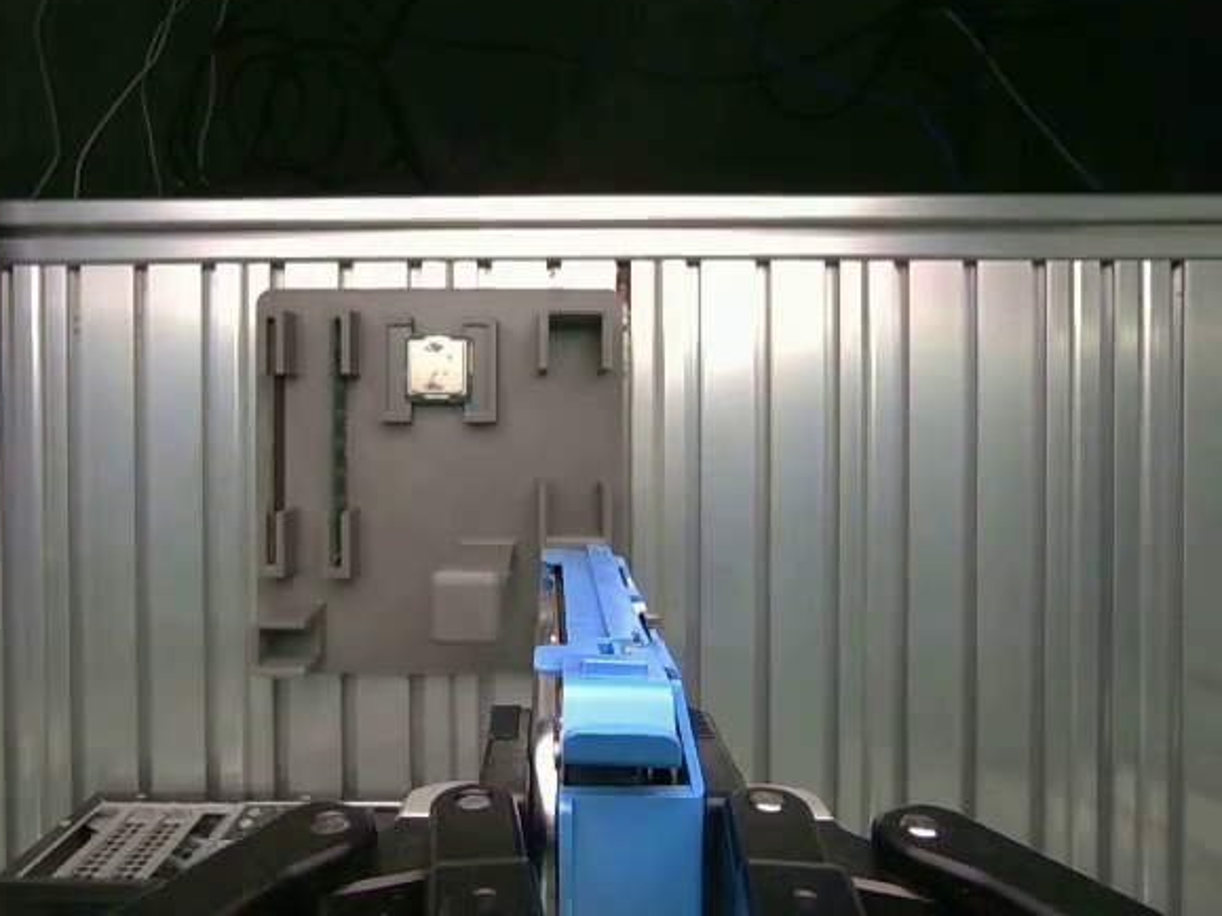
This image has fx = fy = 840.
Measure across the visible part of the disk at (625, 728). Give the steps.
True size ≈ 2.5 cm
Opposite edges: (535, 728), (695, 728)
Apparent size = 695 − 535 = 160 px
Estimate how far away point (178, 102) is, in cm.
130.9
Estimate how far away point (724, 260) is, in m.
0.479
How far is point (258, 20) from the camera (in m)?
1.300
